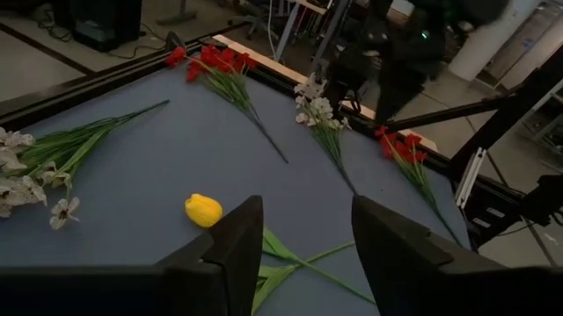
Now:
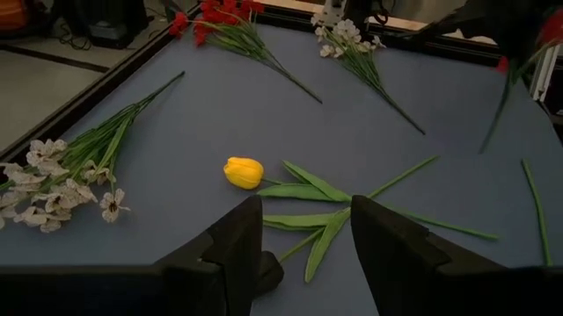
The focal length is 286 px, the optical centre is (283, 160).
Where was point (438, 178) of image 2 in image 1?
hidden
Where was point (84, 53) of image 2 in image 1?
[61, 44]
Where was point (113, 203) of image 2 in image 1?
[65, 210]
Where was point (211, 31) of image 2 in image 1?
[204, 71]
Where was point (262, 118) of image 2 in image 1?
[231, 163]
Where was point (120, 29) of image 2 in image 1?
[109, 34]
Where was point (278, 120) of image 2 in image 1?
[245, 169]
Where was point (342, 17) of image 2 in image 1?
[321, 94]
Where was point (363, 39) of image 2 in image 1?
[334, 117]
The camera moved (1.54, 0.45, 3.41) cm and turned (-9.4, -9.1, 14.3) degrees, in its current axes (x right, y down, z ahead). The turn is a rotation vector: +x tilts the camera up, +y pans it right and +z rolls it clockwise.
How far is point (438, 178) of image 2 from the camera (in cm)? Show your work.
Match in image 1: hidden, so can't triangulate
Depth by eye ≈ 38.2 cm
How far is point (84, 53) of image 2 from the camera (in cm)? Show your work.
Match in image 1: (61, 44)
Lens distortion: small
With the camera's turn undone = (61, 44) rotated by (9.4, 9.1, -14.3) degrees = (90, 55)
Shift in x = 90 - 84 = 6 px, too small to triangulate
Depth by eye ≈ 209.7 cm
